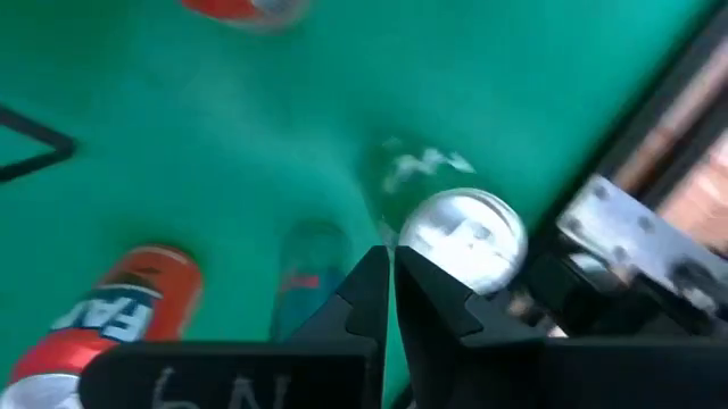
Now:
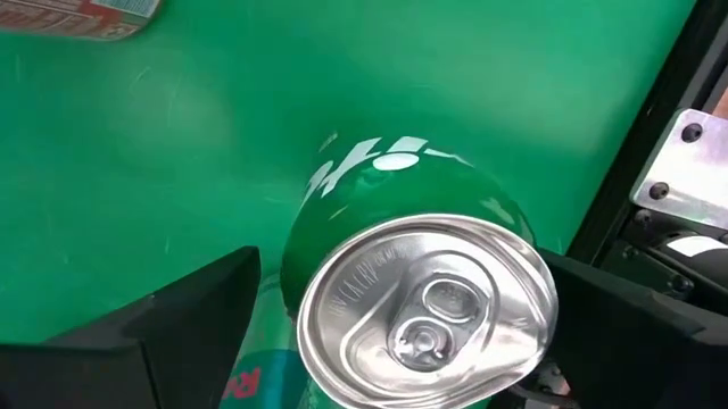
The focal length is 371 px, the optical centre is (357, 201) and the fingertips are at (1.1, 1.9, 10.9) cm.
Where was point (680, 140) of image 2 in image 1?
[594, 195]
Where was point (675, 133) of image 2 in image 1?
[590, 189]
